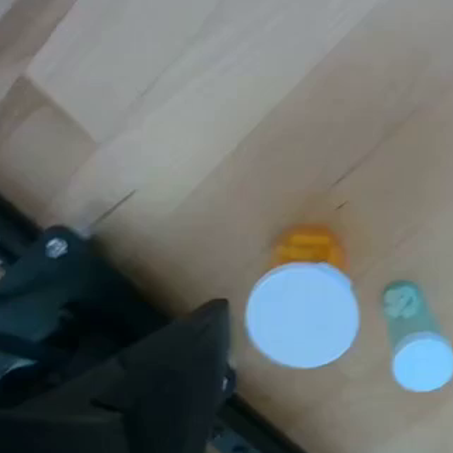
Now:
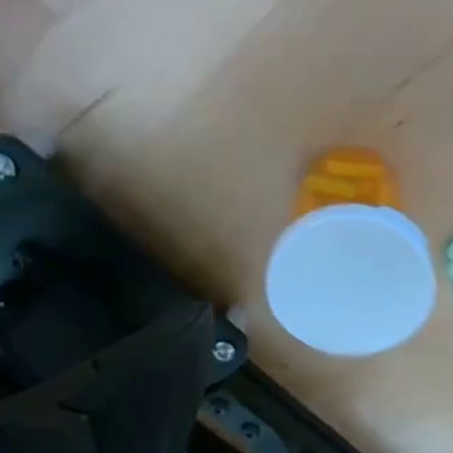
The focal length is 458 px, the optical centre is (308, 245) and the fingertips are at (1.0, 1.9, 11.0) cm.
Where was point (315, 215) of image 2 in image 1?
[277, 270]
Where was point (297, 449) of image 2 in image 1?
out of view
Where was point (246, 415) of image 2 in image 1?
[237, 439]
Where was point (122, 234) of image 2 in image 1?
[141, 294]
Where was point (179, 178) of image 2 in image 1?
[184, 250]
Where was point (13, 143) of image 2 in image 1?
[64, 231]
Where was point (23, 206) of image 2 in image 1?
[67, 276]
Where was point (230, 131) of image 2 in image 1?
[221, 216]
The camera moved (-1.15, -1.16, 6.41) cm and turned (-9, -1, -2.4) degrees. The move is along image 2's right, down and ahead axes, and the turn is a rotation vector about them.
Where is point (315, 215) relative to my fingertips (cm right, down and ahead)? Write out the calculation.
In image 1: (277, 270)
Lens distortion: small
With the camera's turn undone = (277, 270) rotated by (9, 1, 2.4) degrees = (285, 197)
Disparity in x = 285 - 315 = -30 px
Pixels from centre = 285 - 308 = -23 px
Depth = (focal length · move right - pixels from centre · move ahead) / disparity = (458 · (-1.15) - (-23) · 6.41) / (-30) = (-526.7 - (-147.43)) / (-30) = -379.27 / (-30) = 12.6 cm
Right of the camera = (x - centre x) · depth / focal length = (315 - 308) · 12.6 / 458 = 0.2 cm
Down from the camera = (y - centre y) · depth / focal length = (215 - 245) · 12.6 / 458 = -0.8 cm
From the fingertips = (right, down, depth) - fingertips = (0.2, -0.8, 12.6) - (1.0, 1.9, 11.0) = (-0.8, -2.7, 1.6) cm
Between the fingers? no
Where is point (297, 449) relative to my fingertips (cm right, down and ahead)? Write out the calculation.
In image 1: out of view, so can't triangulate
Depth ≈ 22.1 cm
Right of the camera = (x - centre x) · depth / focal length = (297 - 308) · 22.1 / 458 = -0.5 cm
Down from the camera = (y - centre y) · depth / focal length = (449 - 245) · 22.1 / 458 = 9.8 cm
From the fingertips = (right, down, depth) - fingertips = (-0.5, 9.8, 22.1) - (1.0, 1.9, 11.0) = (-1.5, 7.9, 11.1) cm
Between the fingers? no
